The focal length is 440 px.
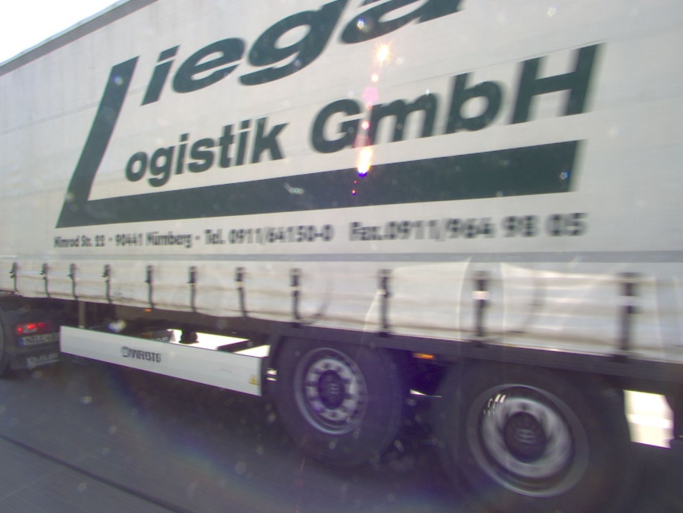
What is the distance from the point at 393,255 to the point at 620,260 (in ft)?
3.79

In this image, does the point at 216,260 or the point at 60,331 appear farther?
the point at 60,331

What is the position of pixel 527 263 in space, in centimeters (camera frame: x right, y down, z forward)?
(97, 3, 229)

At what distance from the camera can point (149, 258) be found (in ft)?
13.3

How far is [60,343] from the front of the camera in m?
5.49

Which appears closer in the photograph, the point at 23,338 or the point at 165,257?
the point at 165,257

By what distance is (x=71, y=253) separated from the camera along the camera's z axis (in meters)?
4.72

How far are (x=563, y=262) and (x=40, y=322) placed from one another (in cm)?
579

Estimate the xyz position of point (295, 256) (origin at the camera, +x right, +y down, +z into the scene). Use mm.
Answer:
(-332, -2, 3122)

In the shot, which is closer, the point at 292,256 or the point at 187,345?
the point at 292,256

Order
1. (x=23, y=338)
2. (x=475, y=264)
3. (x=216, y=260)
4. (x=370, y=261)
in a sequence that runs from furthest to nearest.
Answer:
(x=23, y=338) > (x=216, y=260) > (x=370, y=261) > (x=475, y=264)

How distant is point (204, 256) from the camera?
3627mm

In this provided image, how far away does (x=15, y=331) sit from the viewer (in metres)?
5.83

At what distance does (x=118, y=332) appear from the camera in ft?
16.9

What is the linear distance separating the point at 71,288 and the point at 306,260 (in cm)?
317

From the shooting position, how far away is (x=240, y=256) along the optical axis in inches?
135

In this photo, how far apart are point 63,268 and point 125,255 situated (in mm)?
1128

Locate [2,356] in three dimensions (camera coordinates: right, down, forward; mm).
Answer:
(-4505, 1269, 5724)

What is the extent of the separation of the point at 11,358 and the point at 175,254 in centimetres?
374

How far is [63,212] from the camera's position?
4.85 meters

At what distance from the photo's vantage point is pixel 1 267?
5.65 metres

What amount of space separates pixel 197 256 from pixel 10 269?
3.54m

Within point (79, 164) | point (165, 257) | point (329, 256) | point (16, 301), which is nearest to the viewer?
point (329, 256)
